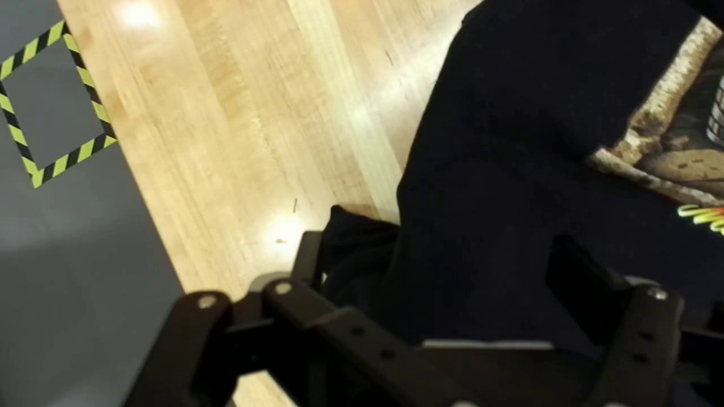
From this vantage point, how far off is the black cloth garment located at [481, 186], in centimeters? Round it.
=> About 23 cm
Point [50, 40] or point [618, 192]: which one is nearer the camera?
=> Point [618, 192]
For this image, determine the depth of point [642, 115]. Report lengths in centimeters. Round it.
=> About 20 cm
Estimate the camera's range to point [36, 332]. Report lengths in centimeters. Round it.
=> About 160 cm
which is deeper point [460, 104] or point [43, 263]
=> Point [43, 263]
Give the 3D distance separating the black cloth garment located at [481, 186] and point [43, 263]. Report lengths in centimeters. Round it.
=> About 183 cm
